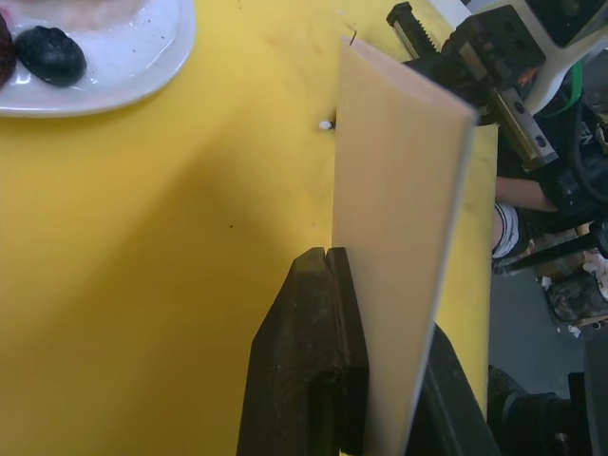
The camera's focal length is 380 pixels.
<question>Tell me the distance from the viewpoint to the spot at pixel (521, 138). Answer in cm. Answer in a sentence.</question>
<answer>The z-distance from the camera to the spot at pixel (521, 138) is 18.0cm.</answer>
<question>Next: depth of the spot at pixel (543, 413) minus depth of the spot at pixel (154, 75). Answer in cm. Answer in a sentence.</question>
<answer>From the viewpoint, the spot at pixel (543, 413) is farther than the spot at pixel (154, 75) by approximately 15.1cm.</answer>
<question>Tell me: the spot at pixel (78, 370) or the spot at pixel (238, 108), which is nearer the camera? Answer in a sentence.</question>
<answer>When the spot at pixel (78, 370) and the spot at pixel (238, 108) are compared by distance to the camera, the closer is the spot at pixel (78, 370).</answer>
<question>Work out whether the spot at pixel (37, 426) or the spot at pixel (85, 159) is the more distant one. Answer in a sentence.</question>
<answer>Between the spot at pixel (85, 159) and the spot at pixel (37, 426), the one that lies farther from the camera is the spot at pixel (85, 159).</answer>
